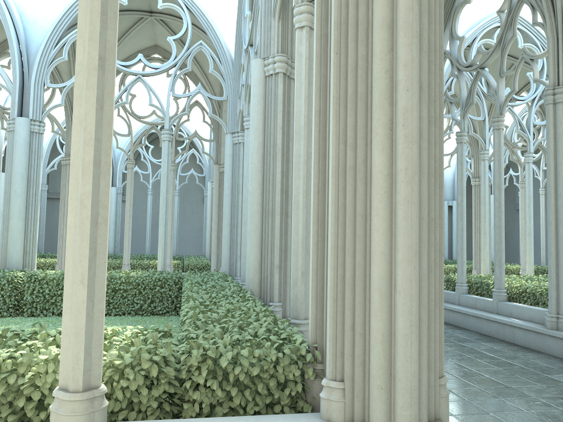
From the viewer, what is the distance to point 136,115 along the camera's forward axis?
50.5ft

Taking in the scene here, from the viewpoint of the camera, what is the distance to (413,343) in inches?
99.2

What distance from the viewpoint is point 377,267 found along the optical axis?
103 inches

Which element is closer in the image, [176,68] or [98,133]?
[98,133]

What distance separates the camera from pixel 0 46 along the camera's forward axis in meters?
14.7

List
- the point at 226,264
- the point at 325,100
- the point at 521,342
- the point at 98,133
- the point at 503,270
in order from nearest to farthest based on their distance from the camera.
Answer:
the point at 98,133 → the point at 325,100 → the point at 521,342 → the point at 503,270 → the point at 226,264

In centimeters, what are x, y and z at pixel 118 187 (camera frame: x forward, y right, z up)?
(2318, -775, 111)

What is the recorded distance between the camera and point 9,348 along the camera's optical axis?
2.86 metres

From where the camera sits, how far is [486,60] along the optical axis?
9.75 metres

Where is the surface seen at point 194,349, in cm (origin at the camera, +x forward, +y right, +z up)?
(293, -52, -83)

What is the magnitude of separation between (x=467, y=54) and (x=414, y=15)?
14.4 m

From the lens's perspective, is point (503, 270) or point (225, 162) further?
point (225, 162)

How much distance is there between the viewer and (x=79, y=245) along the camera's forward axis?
2.45 metres

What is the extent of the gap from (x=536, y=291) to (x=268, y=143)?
565 centimetres

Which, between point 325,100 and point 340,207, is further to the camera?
point 325,100

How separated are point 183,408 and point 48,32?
10.0 m

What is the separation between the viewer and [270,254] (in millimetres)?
6348

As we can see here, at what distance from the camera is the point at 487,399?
5.04 m

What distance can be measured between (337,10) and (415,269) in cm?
156

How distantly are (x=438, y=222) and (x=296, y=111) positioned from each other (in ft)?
8.52

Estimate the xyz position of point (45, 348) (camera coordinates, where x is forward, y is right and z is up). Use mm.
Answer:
(3021, -1463, -853)

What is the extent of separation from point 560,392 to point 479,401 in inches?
43.7

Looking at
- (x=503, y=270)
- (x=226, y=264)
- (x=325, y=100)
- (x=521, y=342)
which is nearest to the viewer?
(x=325, y=100)
